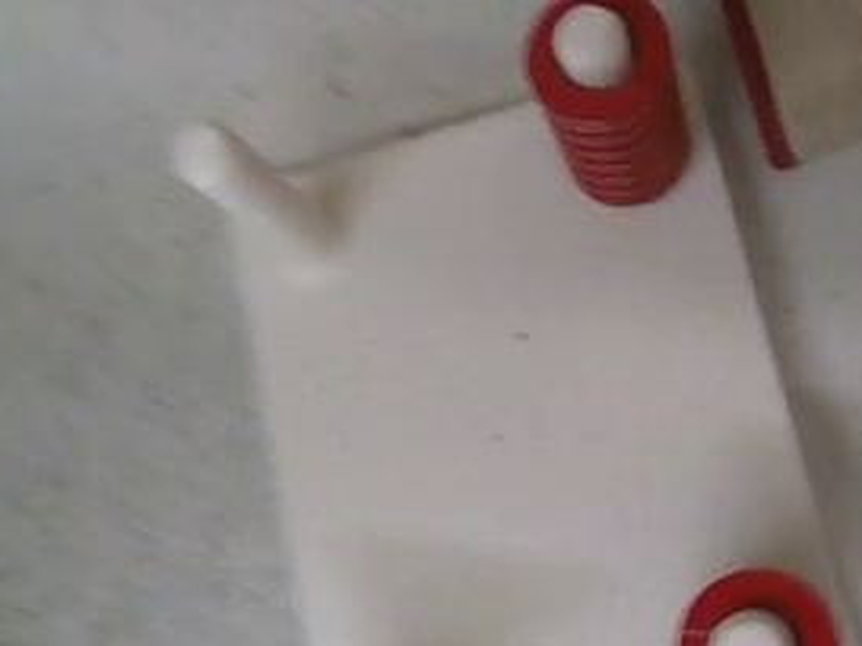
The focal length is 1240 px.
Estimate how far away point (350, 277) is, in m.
0.30
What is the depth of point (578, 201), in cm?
29.4
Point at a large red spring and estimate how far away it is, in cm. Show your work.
Pixel: (603, 71)
Opposite edges: (548, 108), (675, 83)
Size in the image = √((675 - 548)² + (108 - 83)²) = 129 px
Actual size ≈ 2.6 cm
Distance from the camera = focal length · actual size / size in the image = 1240 · 2.6 / 129 = 25.0 cm
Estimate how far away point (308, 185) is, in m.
0.31
